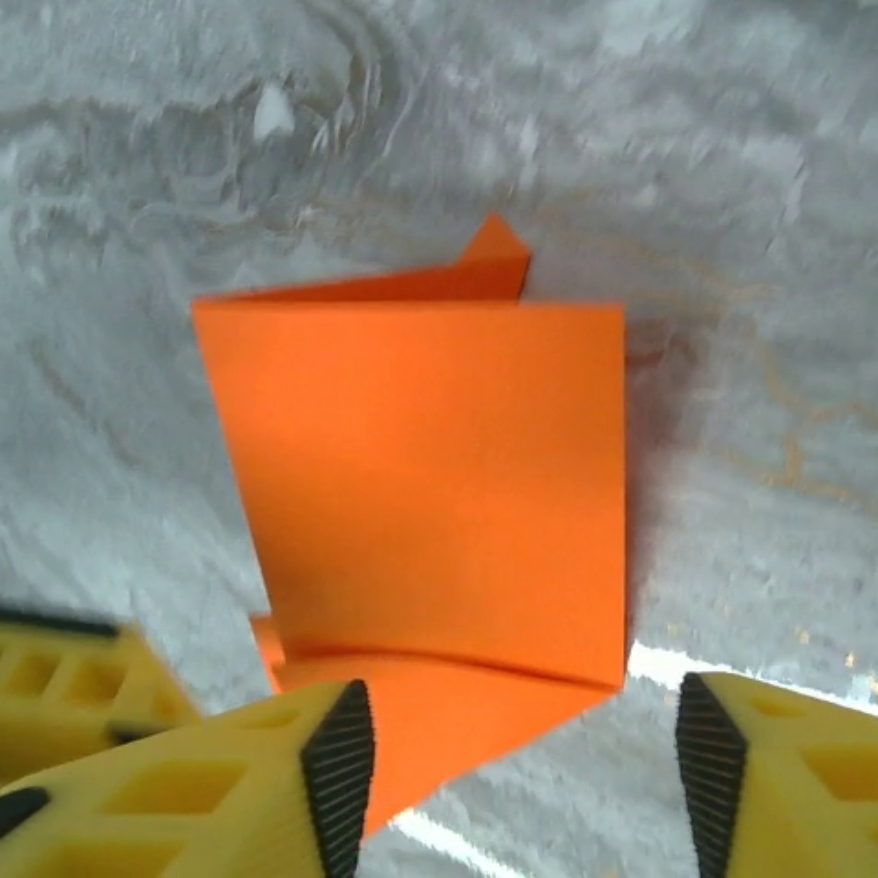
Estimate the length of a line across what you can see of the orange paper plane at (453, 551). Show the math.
Physical size ≈ 12.6 cm
Opposite edges: (400, 273), (493, 756)
Size in pixels = √((493 - 400)² + (756 - 273)²) = 492 px
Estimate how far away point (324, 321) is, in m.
0.144
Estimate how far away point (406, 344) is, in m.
0.142
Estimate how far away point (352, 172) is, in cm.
20.9
